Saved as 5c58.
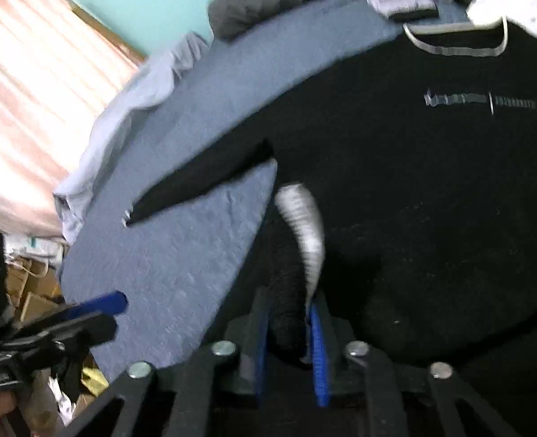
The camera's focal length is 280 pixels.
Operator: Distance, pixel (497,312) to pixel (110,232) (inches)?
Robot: 26.1 inches
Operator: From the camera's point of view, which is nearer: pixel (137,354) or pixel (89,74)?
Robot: Pixel (137,354)
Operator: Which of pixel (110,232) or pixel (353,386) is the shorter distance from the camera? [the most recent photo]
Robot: Pixel (353,386)
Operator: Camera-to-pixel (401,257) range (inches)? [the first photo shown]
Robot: 7.0 inches
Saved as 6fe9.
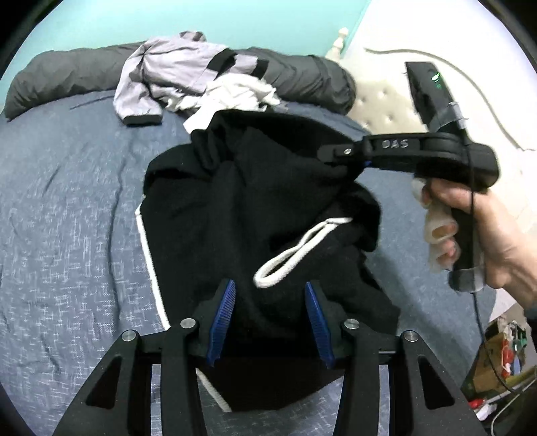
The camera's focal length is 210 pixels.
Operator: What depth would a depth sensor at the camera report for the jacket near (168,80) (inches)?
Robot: 15.1 inches
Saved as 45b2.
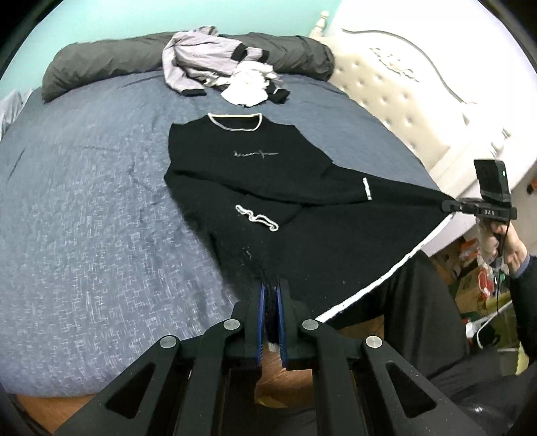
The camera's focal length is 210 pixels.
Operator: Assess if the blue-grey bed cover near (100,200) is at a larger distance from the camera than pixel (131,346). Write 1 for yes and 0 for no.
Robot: 1
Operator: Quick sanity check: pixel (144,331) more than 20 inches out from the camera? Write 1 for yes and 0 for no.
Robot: 0
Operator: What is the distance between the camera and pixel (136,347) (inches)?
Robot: 8.0 inches
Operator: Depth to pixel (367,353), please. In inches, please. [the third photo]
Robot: 2.2 inches
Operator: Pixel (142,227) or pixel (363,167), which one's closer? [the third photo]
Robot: Pixel (142,227)
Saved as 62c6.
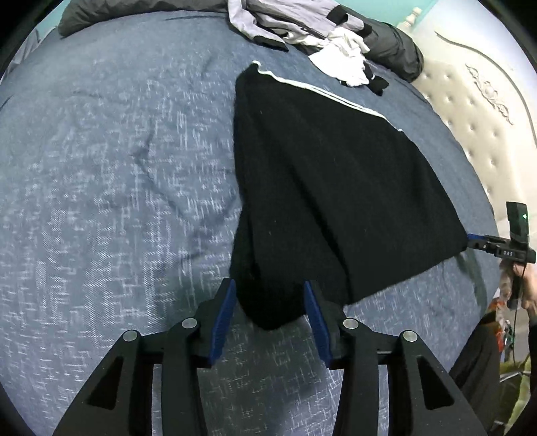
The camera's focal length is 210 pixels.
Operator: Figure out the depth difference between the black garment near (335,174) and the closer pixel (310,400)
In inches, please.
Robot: 3.5 inches
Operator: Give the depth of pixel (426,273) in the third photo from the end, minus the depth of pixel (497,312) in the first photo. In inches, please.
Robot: 8.2 inches
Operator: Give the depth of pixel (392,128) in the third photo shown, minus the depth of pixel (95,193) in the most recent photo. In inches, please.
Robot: 29.6 inches
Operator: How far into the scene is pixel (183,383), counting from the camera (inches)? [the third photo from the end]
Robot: 1.7 inches
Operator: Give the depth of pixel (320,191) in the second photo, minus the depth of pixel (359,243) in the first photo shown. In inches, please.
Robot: -1.3 inches
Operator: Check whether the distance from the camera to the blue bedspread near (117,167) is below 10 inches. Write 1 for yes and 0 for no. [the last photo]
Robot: 1
